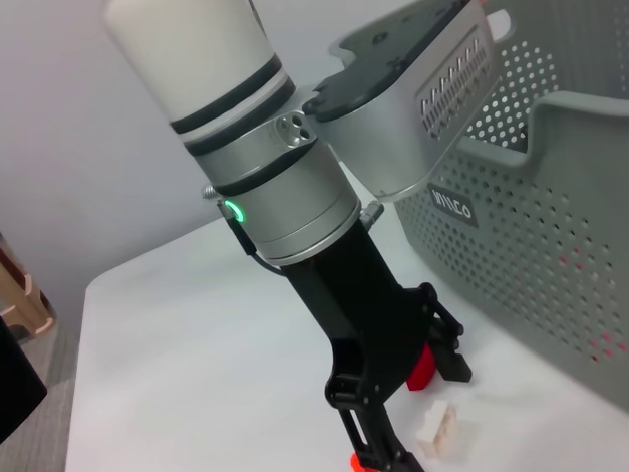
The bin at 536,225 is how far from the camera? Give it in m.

Roughly 0.311m.

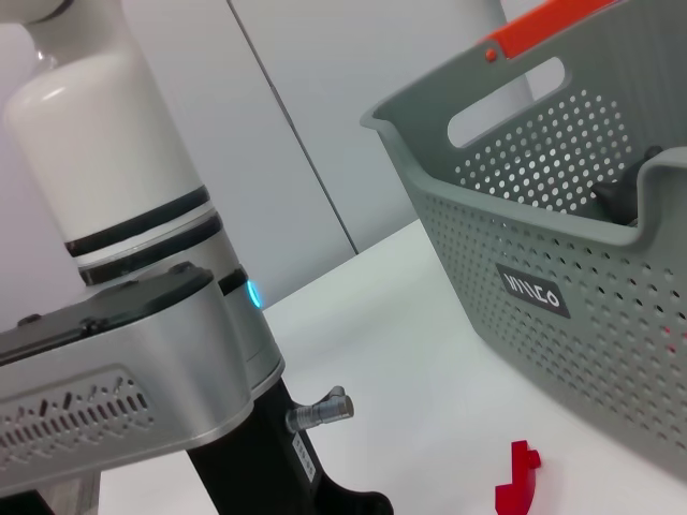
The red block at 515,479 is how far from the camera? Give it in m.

Roughly 0.359m.

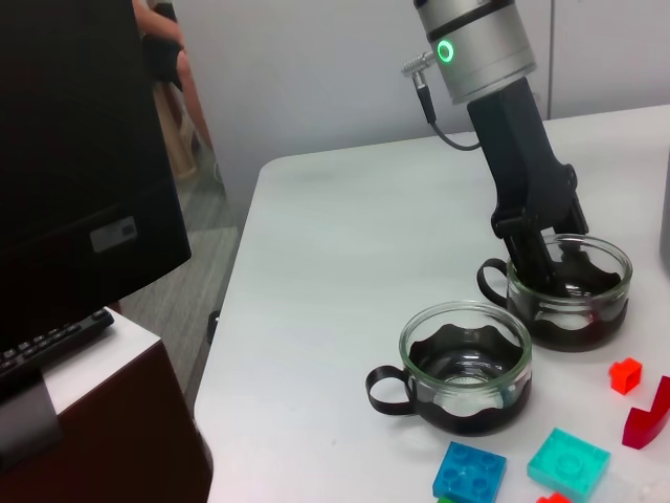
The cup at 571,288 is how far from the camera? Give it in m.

Roughly 0.434m.

